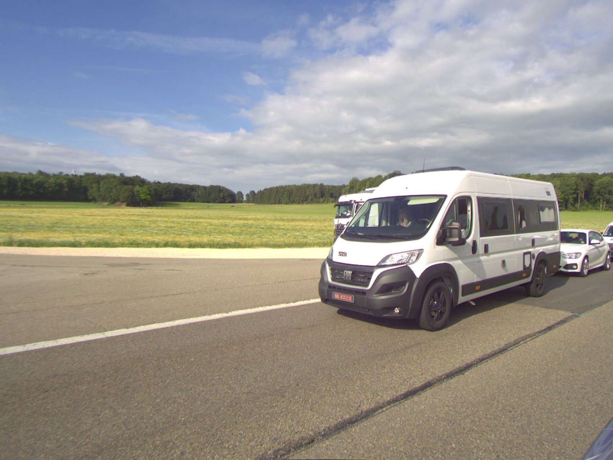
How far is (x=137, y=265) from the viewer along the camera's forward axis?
14252mm

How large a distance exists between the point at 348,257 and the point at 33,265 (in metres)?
13.3

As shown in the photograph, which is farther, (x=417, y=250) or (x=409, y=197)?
(x=409, y=197)

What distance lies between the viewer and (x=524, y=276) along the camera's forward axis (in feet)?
24.1

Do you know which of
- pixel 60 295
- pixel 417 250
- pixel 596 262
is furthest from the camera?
pixel 596 262

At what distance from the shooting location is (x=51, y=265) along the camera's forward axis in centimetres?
1426

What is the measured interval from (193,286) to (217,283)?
0.67 metres

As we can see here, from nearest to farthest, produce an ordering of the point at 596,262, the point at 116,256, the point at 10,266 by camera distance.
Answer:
the point at 596,262 < the point at 10,266 < the point at 116,256

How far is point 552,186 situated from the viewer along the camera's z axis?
848cm

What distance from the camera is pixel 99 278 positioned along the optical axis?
35.7ft

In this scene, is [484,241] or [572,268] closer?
[484,241]

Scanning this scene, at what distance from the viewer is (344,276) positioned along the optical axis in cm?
583

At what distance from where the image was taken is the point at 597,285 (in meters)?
9.15

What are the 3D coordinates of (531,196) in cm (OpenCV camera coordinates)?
(467, -66, 766)

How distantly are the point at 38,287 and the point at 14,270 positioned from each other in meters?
4.23

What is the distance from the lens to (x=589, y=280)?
9.92 metres

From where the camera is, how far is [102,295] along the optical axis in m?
8.15

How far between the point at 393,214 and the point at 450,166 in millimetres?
1469

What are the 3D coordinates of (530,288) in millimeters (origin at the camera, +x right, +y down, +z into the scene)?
(4767, 1194, 7909)

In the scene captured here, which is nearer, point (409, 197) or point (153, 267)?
point (409, 197)

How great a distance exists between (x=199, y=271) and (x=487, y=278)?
29.0 ft

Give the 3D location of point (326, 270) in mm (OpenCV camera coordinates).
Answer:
(331, 623, 6170)

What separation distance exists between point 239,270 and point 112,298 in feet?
16.5
